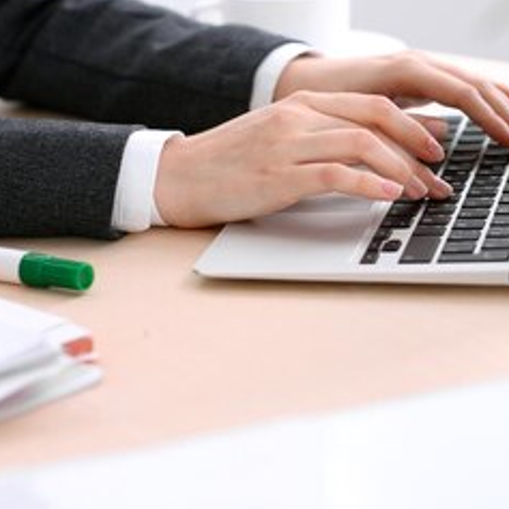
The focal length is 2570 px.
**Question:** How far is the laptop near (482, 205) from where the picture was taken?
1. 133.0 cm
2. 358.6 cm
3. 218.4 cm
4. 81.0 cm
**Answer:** 1. 133.0 cm

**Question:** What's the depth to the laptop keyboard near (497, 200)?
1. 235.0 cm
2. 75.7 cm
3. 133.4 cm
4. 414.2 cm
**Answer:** 3. 133.4 cm

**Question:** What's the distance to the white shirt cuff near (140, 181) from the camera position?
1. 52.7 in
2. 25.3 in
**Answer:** 1. 52.7 in

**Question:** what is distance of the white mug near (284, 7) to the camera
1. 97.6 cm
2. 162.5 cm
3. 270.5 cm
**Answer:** 2. 162.5 cm

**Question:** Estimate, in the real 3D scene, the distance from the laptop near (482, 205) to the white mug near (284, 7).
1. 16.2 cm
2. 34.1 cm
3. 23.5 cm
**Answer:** 2. 34.1 cm

